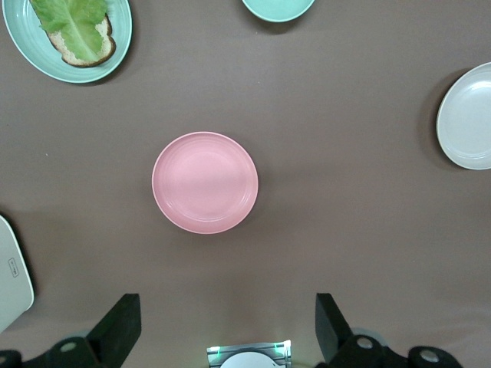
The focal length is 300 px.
[request] How wide is the pink plate at column 205, row 183, so I know how far to open the claw in cm? Round it. Leave out the unit.
[reply] 20
[request] Distance of the beige plate at column 468, row 115 from the lens in cm? Round it. Leave out the unit.
[reply] 56
